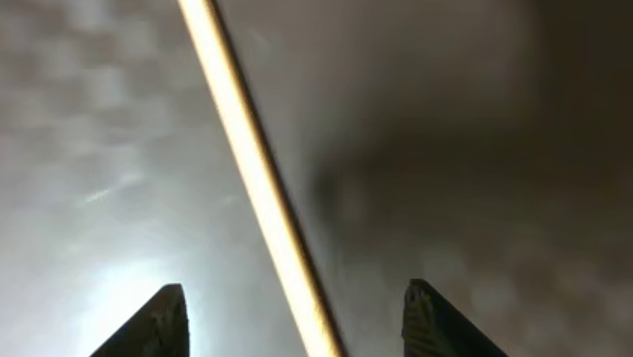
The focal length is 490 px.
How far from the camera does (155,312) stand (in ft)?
0.262

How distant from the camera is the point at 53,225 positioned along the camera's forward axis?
0.142 metres

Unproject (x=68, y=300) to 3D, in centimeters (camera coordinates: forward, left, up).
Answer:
(14.4, 7.4, -3.6)

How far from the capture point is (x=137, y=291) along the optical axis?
0.144m

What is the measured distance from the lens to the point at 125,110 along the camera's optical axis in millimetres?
139

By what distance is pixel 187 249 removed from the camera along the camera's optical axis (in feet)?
0.467

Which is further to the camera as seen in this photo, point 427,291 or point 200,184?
point 200,184

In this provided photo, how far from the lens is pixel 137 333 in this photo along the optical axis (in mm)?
73

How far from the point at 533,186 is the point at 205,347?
105mm

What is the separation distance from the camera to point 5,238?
0.143m

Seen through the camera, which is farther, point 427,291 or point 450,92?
point 450,92

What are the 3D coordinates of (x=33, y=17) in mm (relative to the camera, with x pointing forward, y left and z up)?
(137, 83, 47)

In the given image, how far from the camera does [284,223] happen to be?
0.462ft

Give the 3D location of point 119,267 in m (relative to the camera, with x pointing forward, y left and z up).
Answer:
(0.143, 0.058, -0.026)

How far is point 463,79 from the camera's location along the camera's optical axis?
0.450 feet

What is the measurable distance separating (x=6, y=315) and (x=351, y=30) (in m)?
0.132

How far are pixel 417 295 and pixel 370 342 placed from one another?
6.1 cm

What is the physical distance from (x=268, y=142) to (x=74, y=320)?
7.9cm

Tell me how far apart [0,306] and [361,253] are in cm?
10.9
